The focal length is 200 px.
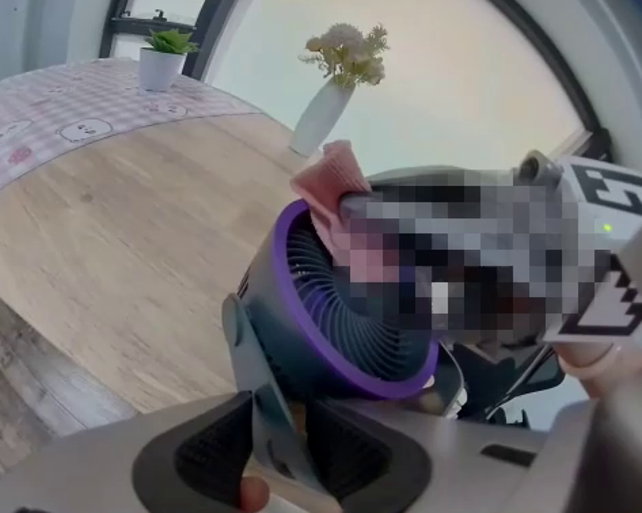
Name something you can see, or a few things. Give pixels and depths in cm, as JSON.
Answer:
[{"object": "pink cloth", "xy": [327, 186], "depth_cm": 13.7}]

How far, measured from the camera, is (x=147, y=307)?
4.48 inches

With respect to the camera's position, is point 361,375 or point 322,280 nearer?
point 361,375

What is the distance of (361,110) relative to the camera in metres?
0.848

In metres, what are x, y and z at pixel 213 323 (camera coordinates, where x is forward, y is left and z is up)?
(0.139, 0.082, -0.051)

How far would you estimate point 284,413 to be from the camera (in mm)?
86

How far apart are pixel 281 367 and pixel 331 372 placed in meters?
0.030

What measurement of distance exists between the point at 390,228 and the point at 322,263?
1.97 inches

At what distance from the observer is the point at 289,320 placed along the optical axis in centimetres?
10.0

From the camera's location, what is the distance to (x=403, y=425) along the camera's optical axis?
0.199 feet

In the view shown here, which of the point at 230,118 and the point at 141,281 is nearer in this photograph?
the point at 141,281

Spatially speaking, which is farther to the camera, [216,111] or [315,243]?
[216,111]

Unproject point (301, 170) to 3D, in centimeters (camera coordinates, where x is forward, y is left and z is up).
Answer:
(42.2, 3.5, 18.0)

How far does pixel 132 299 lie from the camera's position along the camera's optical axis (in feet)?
0.359

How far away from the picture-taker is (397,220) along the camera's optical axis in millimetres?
115

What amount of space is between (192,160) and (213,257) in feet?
0.559

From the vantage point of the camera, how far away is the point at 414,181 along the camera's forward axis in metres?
0.133

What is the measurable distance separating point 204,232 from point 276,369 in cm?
15.2
